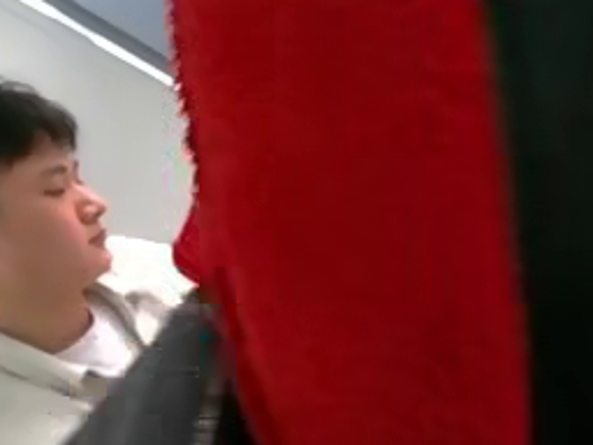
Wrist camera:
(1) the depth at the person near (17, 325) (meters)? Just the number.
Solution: 0.963
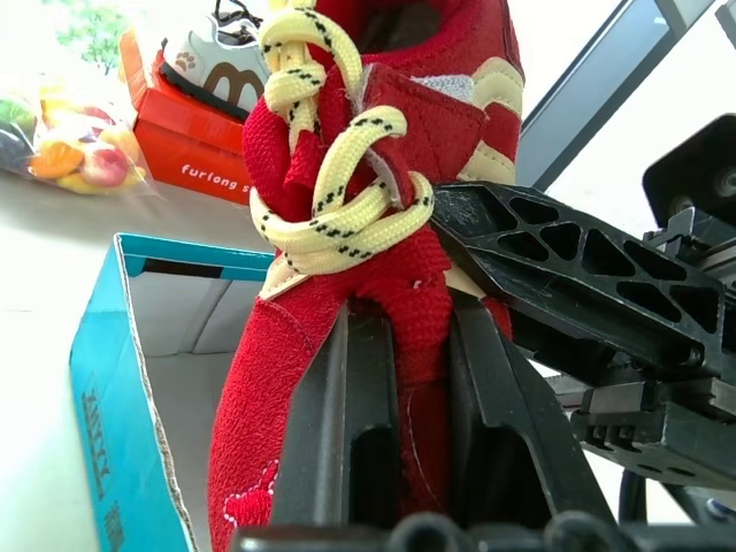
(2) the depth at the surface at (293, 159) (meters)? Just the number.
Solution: 0.088
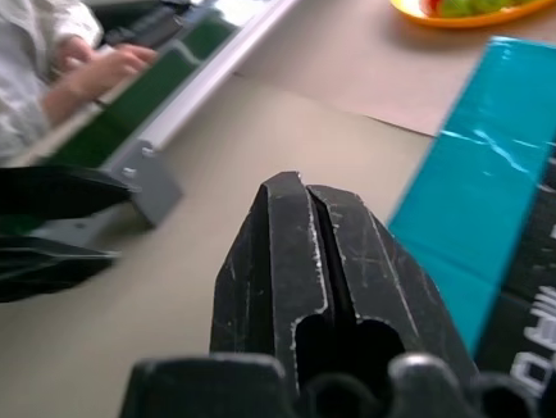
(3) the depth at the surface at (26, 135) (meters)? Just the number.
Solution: 0.746
